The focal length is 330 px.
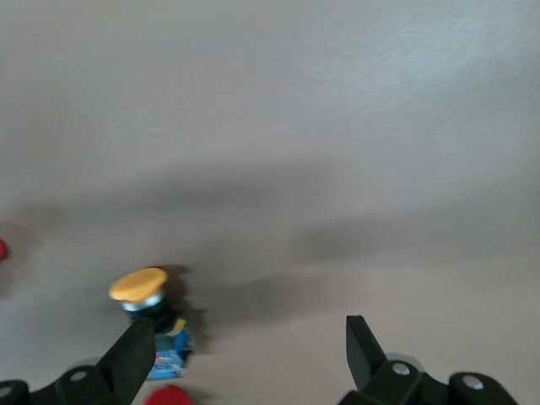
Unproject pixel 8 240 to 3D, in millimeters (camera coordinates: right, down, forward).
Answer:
(-215, 29, 263)

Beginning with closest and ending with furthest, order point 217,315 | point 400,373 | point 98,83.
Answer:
point 400,373, point 98,83, point 217,315

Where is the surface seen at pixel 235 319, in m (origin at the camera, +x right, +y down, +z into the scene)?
(-0.028, 0.091, 0.257)

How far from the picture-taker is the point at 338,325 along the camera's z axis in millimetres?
248

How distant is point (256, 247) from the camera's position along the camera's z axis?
0.792 feet

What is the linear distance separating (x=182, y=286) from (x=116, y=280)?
5.6 cm

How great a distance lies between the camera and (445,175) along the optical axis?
8.49 inches

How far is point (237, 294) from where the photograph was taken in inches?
9.91

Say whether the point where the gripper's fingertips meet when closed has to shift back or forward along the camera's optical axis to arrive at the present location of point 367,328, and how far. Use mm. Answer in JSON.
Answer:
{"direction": "back", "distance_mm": 30}

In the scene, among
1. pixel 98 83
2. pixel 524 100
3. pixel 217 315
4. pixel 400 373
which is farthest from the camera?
pixel 217 315

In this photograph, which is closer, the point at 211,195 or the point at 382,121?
the point at 382,121

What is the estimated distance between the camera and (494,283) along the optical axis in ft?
0.749

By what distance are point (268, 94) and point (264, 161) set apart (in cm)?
4.4

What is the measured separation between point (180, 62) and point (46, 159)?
128 millimetres

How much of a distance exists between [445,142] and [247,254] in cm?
15.5

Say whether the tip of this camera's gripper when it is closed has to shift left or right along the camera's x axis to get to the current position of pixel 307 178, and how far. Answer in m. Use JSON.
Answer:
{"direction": "right", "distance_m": 0.035}

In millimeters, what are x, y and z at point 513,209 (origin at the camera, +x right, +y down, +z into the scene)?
(161, 4, 216)

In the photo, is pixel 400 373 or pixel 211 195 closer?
pixel 400 373

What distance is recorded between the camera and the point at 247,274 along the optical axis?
0.810 ft

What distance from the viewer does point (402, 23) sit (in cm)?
19.8

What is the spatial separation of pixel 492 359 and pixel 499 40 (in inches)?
8.73

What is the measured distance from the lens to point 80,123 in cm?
23.5

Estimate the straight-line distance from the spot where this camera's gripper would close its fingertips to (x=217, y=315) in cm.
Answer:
10.3

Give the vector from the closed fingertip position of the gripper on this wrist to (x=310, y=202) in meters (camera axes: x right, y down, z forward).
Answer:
(0.038, -0.061, 0.066)

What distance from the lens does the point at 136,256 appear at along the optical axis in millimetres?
254

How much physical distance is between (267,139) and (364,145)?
65 millimetres

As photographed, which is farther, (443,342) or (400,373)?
(443,342)
